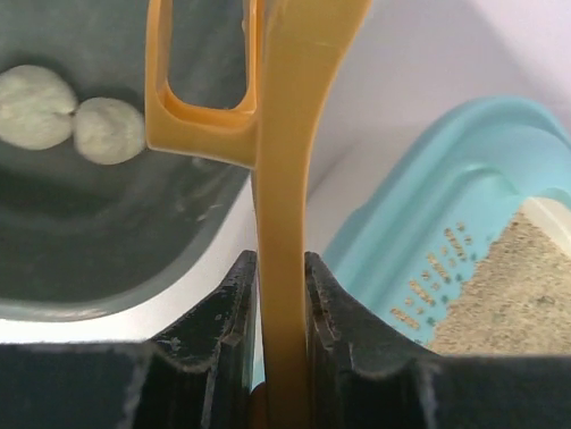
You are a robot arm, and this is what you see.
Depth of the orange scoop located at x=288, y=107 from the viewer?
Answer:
It's 72 mm away.
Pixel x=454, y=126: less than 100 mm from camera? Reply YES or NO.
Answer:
NO
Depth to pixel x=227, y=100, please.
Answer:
219 mm from the camera.
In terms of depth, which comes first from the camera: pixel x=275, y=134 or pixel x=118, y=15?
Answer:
I'd say pixel x=275, y=134.
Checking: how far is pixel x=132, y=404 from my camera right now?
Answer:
The depth is 32 mm.
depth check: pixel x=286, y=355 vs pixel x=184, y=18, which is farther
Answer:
I think pixel x=184, y=18.
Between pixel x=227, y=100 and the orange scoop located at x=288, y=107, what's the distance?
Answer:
It's about 155 mm.
